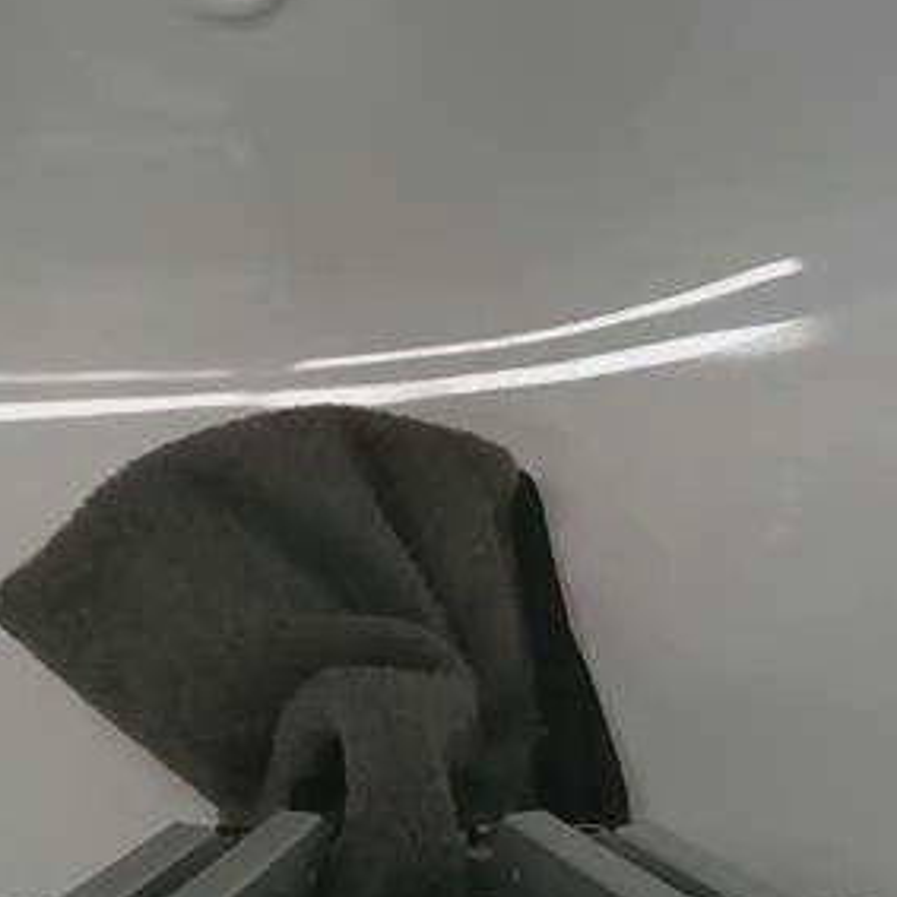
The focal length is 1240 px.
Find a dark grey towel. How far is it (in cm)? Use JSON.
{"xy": [305, 600], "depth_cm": 19.6}
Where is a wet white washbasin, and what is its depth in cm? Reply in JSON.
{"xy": [828, 144], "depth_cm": 21.3}
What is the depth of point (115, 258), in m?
0.25
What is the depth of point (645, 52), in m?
0.21
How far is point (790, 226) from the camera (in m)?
0.22
